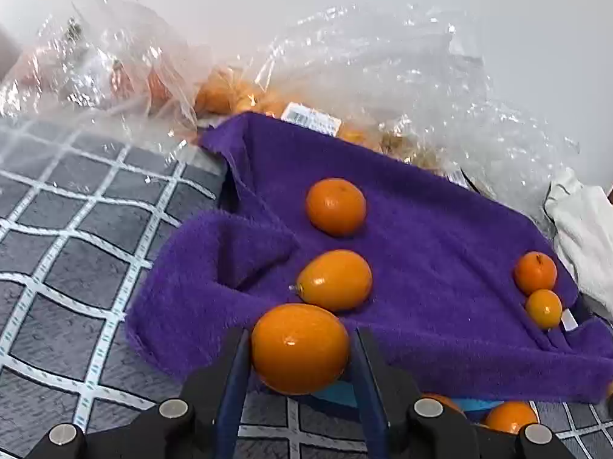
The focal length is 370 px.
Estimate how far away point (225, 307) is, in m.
0.139
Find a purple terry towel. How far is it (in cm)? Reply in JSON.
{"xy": [445, 313], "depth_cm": 23.7}
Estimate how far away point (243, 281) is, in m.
0.186
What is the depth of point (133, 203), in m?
0.209
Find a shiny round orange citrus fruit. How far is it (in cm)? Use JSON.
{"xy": [299, 343], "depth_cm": 10.6}
